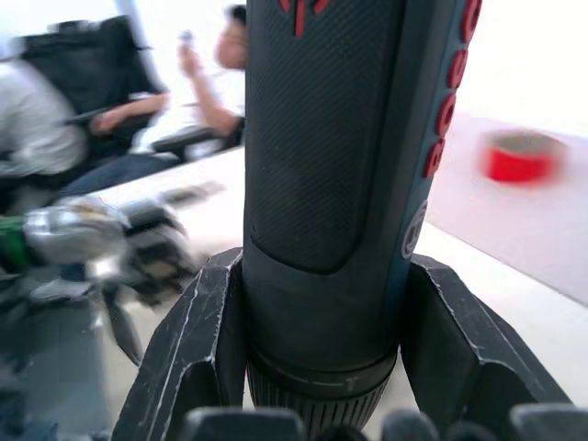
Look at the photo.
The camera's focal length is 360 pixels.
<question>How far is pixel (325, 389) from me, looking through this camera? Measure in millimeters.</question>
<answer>74 mm</answer>
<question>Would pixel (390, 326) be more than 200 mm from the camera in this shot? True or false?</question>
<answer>false</answer>
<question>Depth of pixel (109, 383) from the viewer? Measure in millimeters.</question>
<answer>310 mm</answer>
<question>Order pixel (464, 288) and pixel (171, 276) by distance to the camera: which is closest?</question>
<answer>pixel (464, 288)</answer>
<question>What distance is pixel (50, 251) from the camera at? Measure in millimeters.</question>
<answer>308 mm</answer>
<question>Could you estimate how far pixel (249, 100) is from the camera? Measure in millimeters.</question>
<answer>62 mm</answer>
